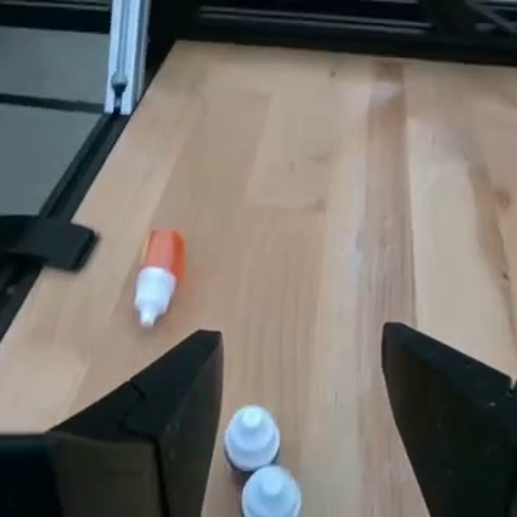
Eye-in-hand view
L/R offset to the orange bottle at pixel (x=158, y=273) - Left by 6cm
